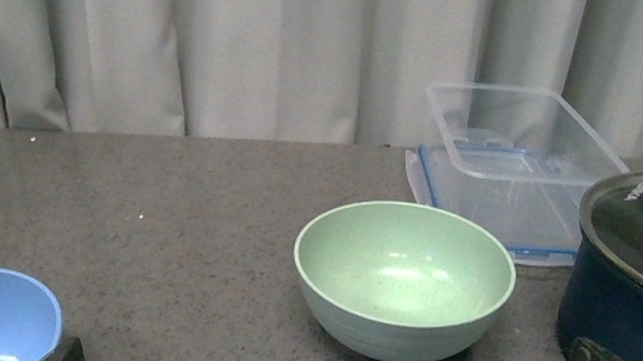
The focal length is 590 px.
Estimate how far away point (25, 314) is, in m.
0.355
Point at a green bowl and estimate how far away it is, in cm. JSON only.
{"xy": [407, 283], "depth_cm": 42.2}
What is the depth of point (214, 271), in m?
0.458
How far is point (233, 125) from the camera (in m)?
0.678
